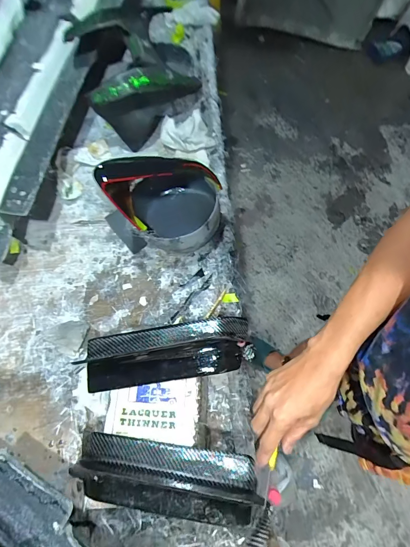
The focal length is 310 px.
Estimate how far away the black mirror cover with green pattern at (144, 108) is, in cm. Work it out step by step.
Endpoints: (197, 78), (128, 147)
Actual size: about 23.5 cm
Size in pixels = sqrt((197 - 128)^2 + (147 - 78)^2) = 98 px
Depth = focal length * actual size / size in pixels = 310 * 23.5 / 98 = 74.3 cm
